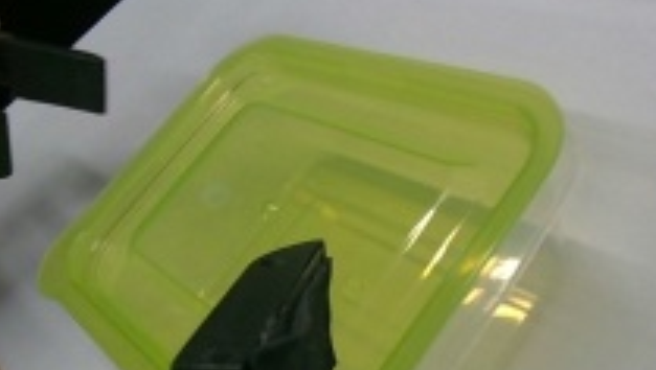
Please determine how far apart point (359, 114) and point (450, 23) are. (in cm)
The real-world distance between point (359, 114) and point (450, 23) is approximately 10.4 cm.

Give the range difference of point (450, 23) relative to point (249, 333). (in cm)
Along the depth axis, point (450, 23) lies beyond point (249, 333) by 20.8 cm.

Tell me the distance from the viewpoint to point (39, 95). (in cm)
The picture puts point (39, 95) at a depth of 31.5 cm.

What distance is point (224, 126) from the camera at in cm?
Relative to the camera, point (224, 126) sits at a depth of 24.1 cm.

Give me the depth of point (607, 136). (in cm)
Point (607, 136) sits 20.5 cm from the camera.

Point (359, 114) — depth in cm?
From the lens, point (359, 114) is about 20.6 cm away.

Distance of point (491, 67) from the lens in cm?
By my estimate, point (491, 67) is 25.6 cm from the camera.

